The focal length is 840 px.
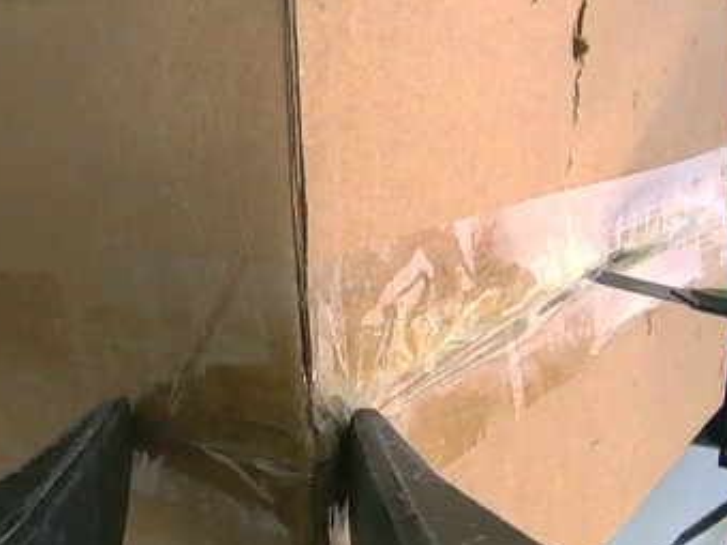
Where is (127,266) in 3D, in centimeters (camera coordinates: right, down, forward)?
(-4.1, -0.1, 14.2)

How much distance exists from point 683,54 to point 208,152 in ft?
0.663

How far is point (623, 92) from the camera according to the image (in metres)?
0.233

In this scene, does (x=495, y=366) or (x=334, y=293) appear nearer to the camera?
(x=334, y=293)

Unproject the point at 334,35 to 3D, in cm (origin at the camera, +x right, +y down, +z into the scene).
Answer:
(-0.4, -3.4, 12.3)

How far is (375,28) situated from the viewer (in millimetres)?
132

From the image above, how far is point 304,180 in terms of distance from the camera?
12.0 cm

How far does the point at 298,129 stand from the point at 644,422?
0.212m

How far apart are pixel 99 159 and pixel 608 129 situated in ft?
0.454

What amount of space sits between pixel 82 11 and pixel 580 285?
0.142 metres

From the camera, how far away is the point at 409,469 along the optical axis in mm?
109

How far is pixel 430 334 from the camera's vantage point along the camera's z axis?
0.518 feet

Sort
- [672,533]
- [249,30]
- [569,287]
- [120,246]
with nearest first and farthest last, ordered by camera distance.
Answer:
1. [249,30]
2. [120,246]
3. [569,287]
4. [672,533]

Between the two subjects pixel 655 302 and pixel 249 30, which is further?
pixel 655 302

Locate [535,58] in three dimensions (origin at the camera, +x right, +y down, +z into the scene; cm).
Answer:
(3.6, -4.5, 18.3)

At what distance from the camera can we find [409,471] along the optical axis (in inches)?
4.25

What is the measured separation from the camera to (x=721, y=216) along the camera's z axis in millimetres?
355

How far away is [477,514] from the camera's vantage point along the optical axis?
0.312ft

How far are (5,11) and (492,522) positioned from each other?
123 millimetres

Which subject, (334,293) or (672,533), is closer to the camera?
(334,293)

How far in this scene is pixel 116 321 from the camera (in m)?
0.147

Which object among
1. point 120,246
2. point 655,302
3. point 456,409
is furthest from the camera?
point 655,302

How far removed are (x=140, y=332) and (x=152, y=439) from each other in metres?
0.020
